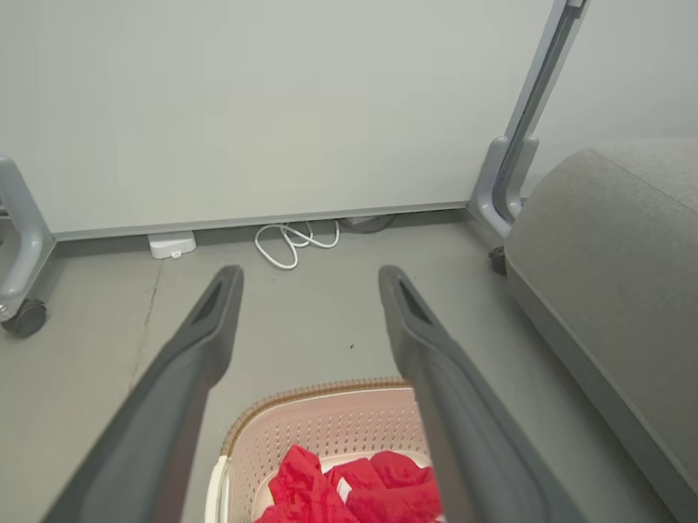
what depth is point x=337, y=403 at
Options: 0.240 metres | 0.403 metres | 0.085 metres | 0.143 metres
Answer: 0.403 metres
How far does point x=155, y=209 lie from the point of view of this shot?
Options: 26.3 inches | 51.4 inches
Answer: 26.3 inches
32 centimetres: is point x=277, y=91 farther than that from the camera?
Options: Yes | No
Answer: Yes
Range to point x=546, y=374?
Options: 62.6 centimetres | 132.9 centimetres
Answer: 62.6 centimetres
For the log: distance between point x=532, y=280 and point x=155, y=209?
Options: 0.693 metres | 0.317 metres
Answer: 0.693 metres
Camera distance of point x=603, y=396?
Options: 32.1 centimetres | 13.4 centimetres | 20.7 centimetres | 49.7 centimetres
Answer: 49.7 centimetres
